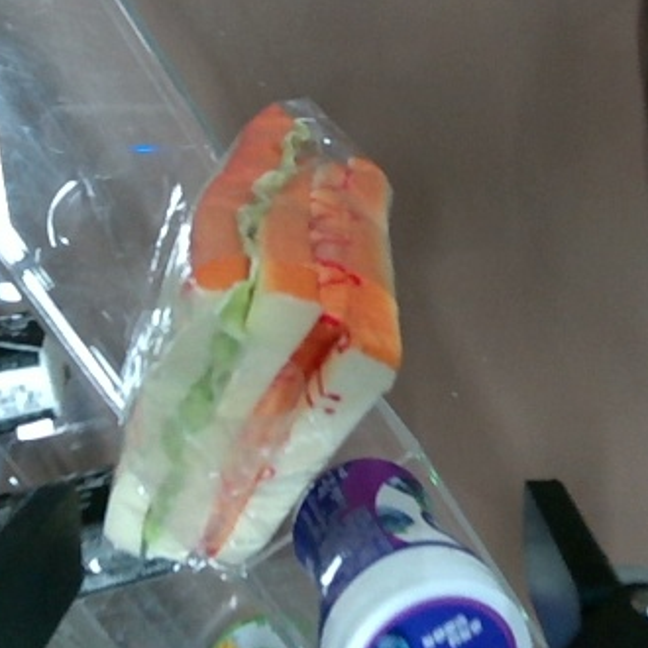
The span of the sandwich at (279, 354) along its longest direction is 133 millimetres.
Width-wise, the sandwich at (279, 354) comes in at 48 millimetres.
